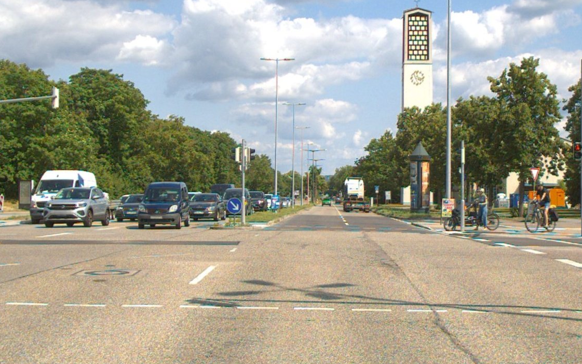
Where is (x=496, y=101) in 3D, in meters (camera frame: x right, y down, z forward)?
(13.20, -4.94, 53.44)

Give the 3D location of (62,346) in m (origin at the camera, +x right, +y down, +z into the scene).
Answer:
(-2.11, 1.45, 7.83)

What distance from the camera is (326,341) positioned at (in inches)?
321

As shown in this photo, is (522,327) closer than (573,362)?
No

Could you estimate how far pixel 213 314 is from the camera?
972cm

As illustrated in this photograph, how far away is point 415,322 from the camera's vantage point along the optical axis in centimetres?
924

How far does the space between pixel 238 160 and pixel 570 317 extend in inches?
1042

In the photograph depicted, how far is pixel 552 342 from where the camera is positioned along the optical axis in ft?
26.8

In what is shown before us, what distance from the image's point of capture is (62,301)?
10.7 meters

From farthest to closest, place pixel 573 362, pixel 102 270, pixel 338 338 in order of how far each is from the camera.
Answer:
pixel 102 270, pixel 338 338, pixel 573 362

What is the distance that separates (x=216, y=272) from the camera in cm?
1410

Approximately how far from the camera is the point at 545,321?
9314 mm

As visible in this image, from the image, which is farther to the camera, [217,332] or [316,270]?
[316,270]

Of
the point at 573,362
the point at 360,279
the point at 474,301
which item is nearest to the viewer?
the point at 573,362

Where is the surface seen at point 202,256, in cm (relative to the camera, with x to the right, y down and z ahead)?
(-180, 146, 1721)

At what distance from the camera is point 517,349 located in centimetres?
777

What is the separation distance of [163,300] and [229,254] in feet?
23.2

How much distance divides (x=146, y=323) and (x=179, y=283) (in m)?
3.63

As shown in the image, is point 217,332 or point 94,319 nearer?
point 217,332

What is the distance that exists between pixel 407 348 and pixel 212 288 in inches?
187

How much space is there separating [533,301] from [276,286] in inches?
146

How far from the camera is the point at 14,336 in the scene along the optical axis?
8228 mm

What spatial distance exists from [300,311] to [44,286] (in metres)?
4.17
